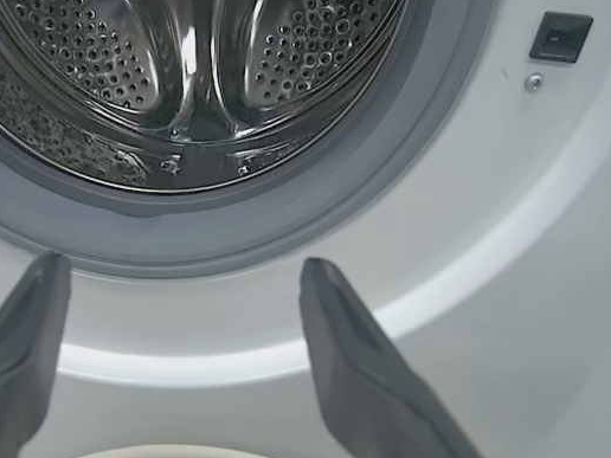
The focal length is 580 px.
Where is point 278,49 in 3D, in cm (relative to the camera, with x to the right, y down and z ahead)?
(-2.8, -18.8, 61.3)

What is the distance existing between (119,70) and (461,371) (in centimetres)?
49.7

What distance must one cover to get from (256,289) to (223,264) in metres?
0.030

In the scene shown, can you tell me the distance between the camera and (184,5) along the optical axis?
62.2 centimetres

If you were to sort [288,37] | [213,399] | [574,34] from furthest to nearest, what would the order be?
1. [288,37]
2. [213,399]
3. [574,34]

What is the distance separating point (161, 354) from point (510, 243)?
23.2 cm

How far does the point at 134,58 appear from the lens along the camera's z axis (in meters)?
0.655

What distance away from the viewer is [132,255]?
1.158 feet

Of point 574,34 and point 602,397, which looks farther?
point 602,397

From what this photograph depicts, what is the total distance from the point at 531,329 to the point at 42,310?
334 millimetres

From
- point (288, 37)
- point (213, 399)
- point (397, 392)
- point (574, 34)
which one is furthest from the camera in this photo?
point (288, 37)

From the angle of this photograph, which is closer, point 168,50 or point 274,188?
point 274,188

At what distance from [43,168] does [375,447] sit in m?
0.363

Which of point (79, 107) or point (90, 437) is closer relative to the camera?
point (90, 437)

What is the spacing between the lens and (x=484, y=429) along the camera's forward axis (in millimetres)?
426

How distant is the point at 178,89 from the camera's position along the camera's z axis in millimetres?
681

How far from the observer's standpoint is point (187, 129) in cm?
69.4

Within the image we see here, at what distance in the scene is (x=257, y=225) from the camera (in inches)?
13.53

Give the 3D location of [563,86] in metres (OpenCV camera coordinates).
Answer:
(0.121, -0.068, 0.300)

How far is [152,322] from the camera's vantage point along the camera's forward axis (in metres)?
0.386

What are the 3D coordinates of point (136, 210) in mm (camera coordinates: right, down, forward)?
(-113, -11, 380)

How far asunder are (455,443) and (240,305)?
1.045ft

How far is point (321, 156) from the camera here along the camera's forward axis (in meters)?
0.341
